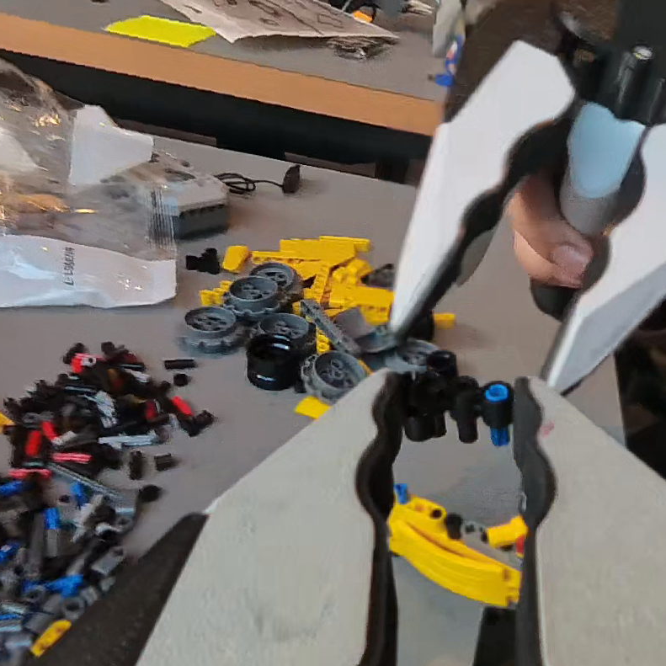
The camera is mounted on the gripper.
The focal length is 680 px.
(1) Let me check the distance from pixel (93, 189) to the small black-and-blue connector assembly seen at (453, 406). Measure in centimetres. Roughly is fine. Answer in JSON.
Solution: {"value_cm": 44}
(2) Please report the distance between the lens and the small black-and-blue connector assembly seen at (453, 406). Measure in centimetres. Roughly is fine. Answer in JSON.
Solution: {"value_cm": 15}
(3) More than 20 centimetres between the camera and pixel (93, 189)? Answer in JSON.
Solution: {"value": true}
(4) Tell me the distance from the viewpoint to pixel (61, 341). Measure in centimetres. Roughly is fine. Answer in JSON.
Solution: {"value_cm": 44}
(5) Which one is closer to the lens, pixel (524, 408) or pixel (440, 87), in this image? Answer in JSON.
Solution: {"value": "pixel (524, 408)"}
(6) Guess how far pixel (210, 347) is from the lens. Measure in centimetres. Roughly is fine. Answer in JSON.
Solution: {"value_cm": 44}
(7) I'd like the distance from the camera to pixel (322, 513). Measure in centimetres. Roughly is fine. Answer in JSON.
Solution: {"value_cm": 9}
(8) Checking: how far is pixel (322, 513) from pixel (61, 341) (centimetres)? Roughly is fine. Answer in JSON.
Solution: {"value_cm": 37}
